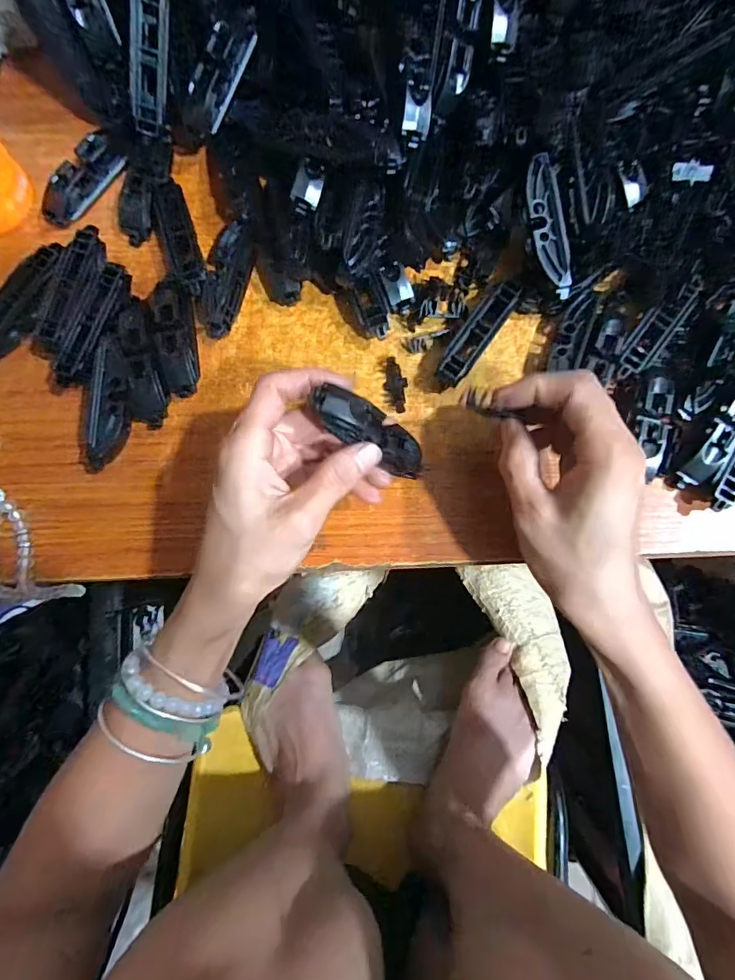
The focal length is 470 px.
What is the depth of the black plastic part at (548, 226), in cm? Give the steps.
Endpoints: (534, 155), (561, 300)
True span ≈ 8.5 cm
Span in the image = √((561 - 534)² + (300 - 155)²) = 147 px
Depth = focal length × true span / span in the image = 470 × 8.5 / 147 = 27.2 cm
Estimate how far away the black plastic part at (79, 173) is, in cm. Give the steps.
Endpoints: (115, 141), (45, 220)
True span ≈ 6.9 cm
Span in the image = √((115 - 45)² + (220 - 141)²) = 106 px
Depth = focal length × true span / span in the image = 470 × 6.9 / 106 = 30.6 cm
